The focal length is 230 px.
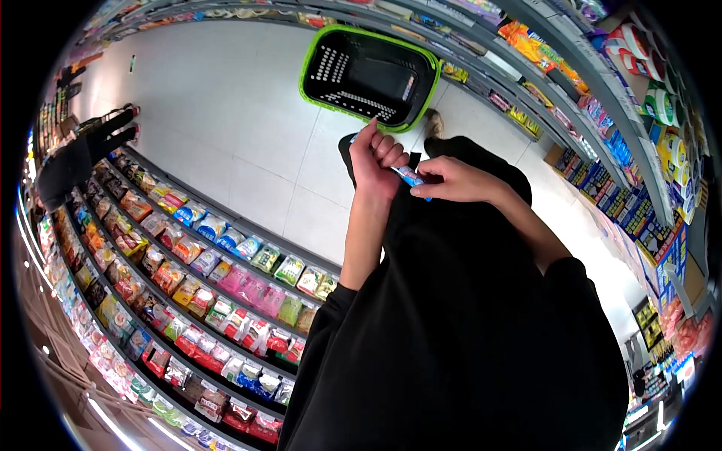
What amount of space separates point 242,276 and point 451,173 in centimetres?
161.0

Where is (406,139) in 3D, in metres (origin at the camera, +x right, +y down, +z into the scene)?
(0.211, -0.549, 1.227)

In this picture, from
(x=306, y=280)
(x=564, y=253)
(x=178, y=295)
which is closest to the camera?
(x=564, y=253)

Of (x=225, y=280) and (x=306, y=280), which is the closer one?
(x=225, y=280)

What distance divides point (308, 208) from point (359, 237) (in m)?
1.322

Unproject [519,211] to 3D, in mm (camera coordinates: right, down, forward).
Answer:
(218, -36, 285)

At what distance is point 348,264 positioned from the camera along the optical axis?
36.7 cm

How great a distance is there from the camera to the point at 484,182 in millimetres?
296

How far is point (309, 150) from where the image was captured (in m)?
1.385

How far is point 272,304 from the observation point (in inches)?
58.62

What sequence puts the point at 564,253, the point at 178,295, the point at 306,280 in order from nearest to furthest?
the point at 564,253, the point at 178,295, the point at 306,280

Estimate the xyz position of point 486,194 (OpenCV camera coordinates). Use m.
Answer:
(0.165, -0.058, 0.293)

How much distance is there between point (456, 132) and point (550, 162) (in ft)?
2.233

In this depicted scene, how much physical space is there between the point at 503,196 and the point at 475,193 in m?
0.044

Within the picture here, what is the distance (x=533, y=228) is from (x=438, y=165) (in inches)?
6.92

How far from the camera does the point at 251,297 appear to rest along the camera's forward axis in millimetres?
1440

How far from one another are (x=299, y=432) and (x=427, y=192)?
36.3cm

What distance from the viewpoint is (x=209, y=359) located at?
1002 millimetres

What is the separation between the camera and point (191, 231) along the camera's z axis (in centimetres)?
148.2

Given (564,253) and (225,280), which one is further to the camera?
(225,280)

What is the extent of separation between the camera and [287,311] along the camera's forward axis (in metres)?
1.493

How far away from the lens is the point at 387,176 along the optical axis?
1.156 ft

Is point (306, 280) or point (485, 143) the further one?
point (306, 280)
